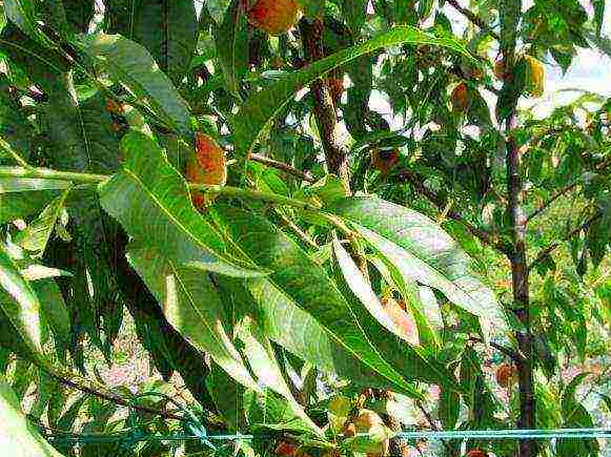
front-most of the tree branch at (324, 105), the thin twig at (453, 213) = The tree branch
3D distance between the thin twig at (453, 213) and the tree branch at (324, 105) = 55.2 centimetres
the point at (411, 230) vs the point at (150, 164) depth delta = 12.0 centimetres
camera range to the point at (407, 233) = 78.5 centimetres
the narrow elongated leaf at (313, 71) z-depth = 69.8 centimetres
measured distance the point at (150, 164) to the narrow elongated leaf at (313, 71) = 11.5 centimetres
